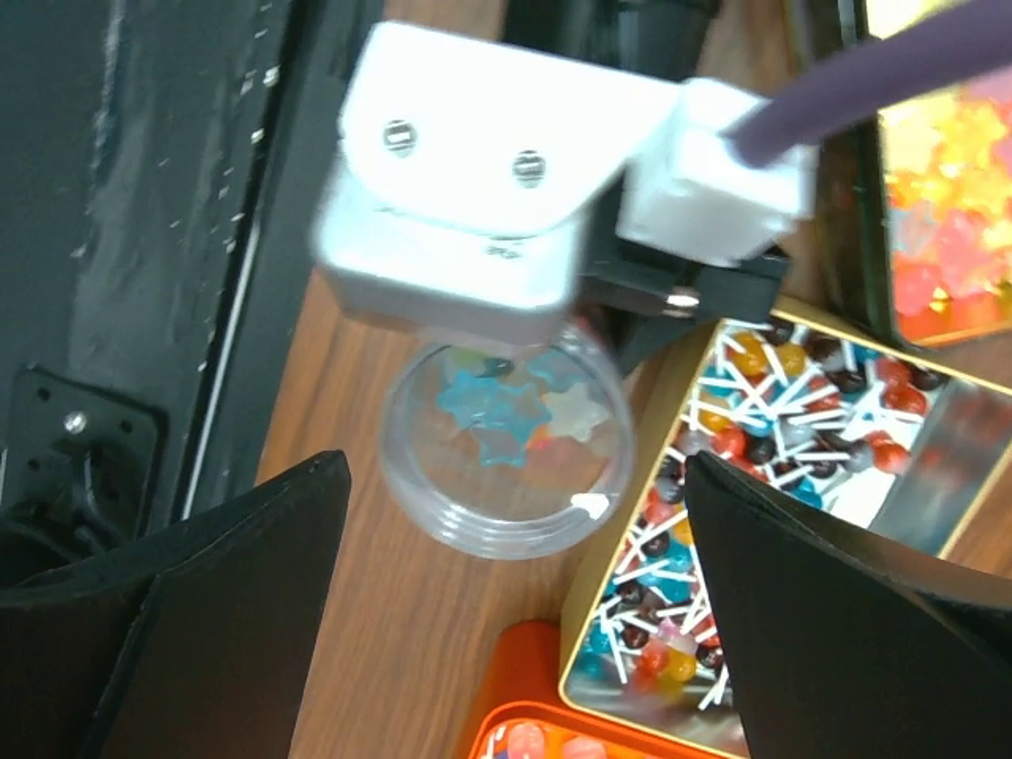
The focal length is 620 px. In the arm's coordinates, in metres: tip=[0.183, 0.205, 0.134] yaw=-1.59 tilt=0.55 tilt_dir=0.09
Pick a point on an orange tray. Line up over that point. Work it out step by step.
Orange tray: pixel (517, 691)
Where the gripper would land: (525, 394)
Gap right in the picture ≈ -0.005 m
Gap up in the picture ≈ -0.151 m
Picture right, in the arm's axes = (cos(yaw), sin(yaw)) = (cos(-1.59), sin(-1.59)) = (-0.019, -1.000)
Picture up, in the arm's axes = (-sin(yaw), cos(yaw)) = (1.000, -0.019)
Move = gap right · picture right + gap up · picture up = -0.005 · (-0.019, -1.000) + (-0.151) · (1.000, -0.019) = (-0.151, 0.008) m
Target = tip + move = (0.183, 0.205) + (-0.151, 0.008) = (0.032, 0.213) m
Length of the move = √((-0.151)² + 0.008²) = 0.151 m
Lined up already (within 0.02 m)? 0.151 ≥ 0.02, so no
